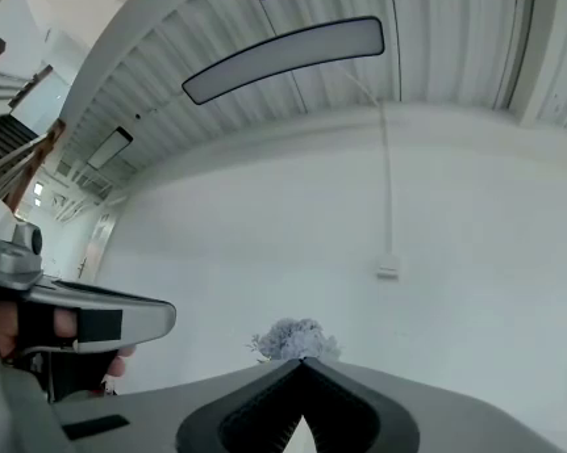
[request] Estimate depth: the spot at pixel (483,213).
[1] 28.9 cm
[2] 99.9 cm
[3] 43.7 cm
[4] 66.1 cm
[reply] 4
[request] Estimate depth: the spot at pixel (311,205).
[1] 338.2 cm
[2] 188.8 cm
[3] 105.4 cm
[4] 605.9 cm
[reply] 3
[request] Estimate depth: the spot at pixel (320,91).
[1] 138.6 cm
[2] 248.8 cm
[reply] 1
